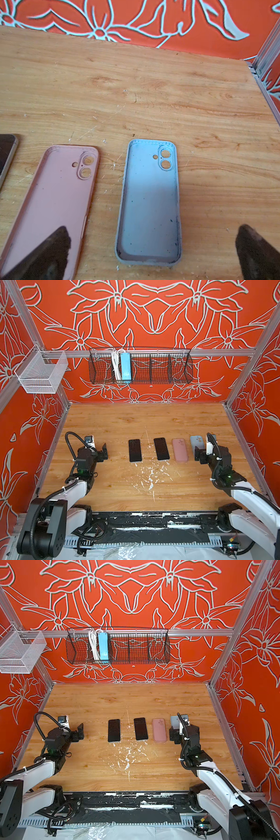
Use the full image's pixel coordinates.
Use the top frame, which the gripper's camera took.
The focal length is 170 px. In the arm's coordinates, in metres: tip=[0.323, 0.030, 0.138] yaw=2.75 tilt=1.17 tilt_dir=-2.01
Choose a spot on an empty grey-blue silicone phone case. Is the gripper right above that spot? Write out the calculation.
Empty grey-blue silicone phone case: at (149, 202)
Going straight down, the gripper lands at: (139, 261)
Error right in the picture: about 0.010 m
Error up in the picture: about 0.059 m
Picture right, in the arm's axes = (cos(yaw), sin(yaw)) = (cos(2.75), sin(2.75)) = (-0.924, 0.382)
Picture up, in the arm's axes = (-sin(yaw), cos(yaw)) = (-0.382, -0.924)
Move = error right * picture right + error up * picture up = 0.010 * (-0.924, 0.382) + 0.059 * (-0.382, -0.924) = (-0.032, -0.051) m
Goal = tip + move = (0.323, 0.030) + (-0.032, -0.051) = (0.291, -0.021) m
Length of the move = sqrt((-0.032)^2 + (-0.051)^2) = 0.060 m
Lined up (within 0.02 m)? 0.060 >= 0.02, so no
